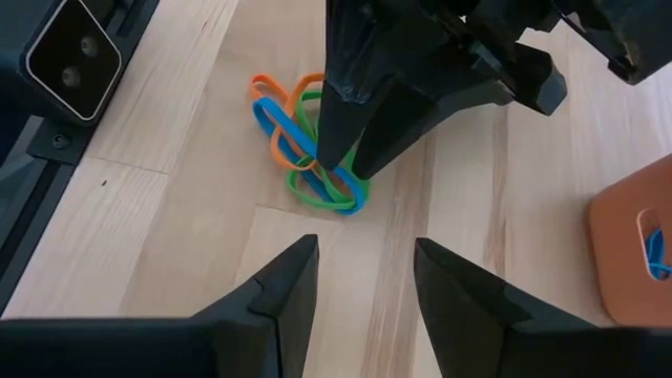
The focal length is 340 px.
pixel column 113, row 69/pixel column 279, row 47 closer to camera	Pixel column 113, row 69
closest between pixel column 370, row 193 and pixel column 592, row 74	Pixel column 370, row 193
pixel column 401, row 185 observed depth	195 mm
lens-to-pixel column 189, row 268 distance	163 mm
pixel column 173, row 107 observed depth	187 mm
